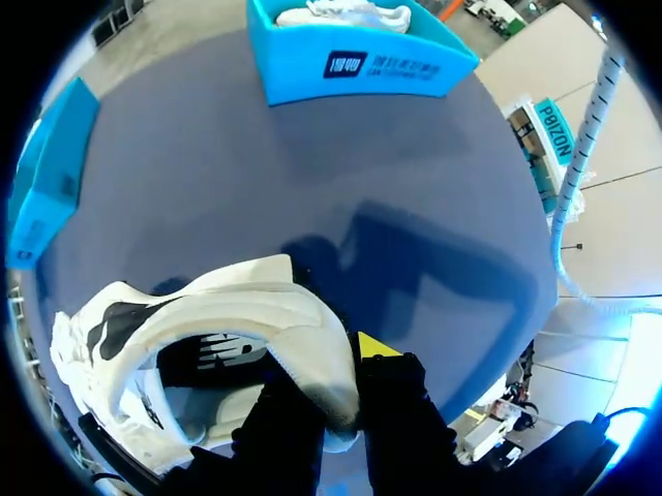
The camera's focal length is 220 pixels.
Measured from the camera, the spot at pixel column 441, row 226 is 31.4 centimeters away.
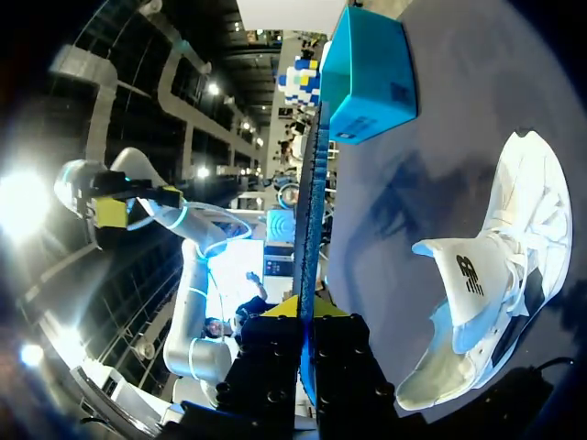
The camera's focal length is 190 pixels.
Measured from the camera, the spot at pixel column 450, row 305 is 6.0 centimeters away.
